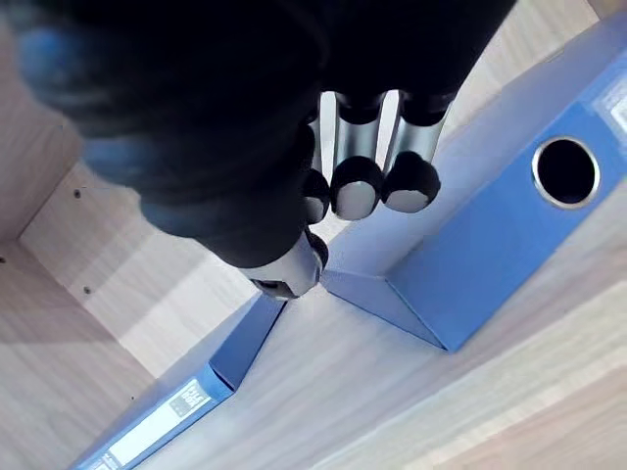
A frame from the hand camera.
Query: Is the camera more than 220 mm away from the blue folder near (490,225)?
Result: Nope.
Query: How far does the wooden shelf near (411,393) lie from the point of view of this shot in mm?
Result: Along the camera's viewing axis, the wooden shelf near (411,393) is 116 mm out.
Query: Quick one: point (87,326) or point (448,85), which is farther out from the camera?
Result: Of the two, point (448,85) and point (87,326), the farther is point (87,326).
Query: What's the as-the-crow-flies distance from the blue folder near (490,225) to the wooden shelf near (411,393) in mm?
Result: The vector from the blue folder near (490,225) to the wooden shelf near (411,393) has a length of 75 mm.
